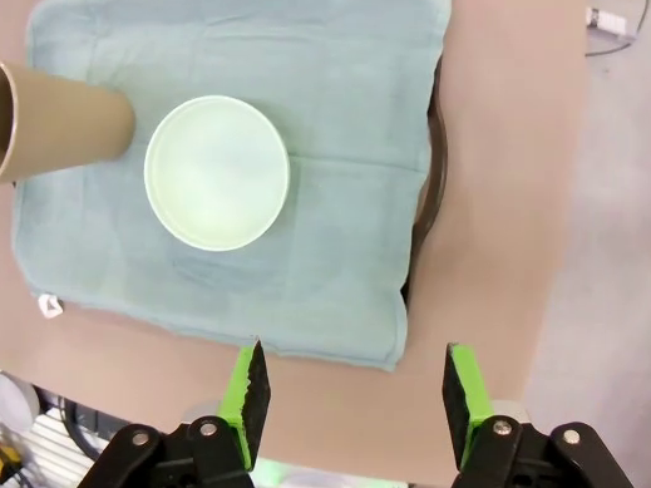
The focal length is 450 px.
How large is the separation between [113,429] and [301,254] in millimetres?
494

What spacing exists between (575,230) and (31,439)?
1465mm

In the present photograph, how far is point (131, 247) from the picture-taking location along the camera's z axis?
1.333 ft

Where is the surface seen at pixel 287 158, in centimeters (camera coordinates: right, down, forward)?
(-2.8, -6.3, 33.5)

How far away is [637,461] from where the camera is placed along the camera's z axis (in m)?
1.314

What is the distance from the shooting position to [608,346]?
4.108 feet

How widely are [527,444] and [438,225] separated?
27.7 cm

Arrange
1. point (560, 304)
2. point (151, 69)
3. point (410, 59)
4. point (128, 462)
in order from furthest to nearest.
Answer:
point (560, 304), point (151, 69), point (410, 59), point (128, 462)

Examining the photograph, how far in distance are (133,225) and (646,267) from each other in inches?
56.05

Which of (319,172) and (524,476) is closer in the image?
(524,476)

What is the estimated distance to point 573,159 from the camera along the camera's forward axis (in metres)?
0.335

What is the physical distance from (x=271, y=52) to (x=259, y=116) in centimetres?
7.4

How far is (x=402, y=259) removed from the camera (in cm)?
35.4

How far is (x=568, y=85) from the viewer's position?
0.323 metres

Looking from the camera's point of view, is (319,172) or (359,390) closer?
(319,172)

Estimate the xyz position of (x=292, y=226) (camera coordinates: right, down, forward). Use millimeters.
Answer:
(-27, -14, 374)

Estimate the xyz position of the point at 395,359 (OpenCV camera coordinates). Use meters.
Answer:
(0.059, 0.099, 0.378)

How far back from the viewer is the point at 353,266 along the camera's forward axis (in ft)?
1.226

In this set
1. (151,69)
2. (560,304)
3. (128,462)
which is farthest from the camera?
(560,304)

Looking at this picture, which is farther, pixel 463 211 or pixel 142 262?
pixel 142 262

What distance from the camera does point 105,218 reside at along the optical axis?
405mm

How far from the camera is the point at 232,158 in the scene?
13.71 inches

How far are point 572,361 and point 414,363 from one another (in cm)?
117.1
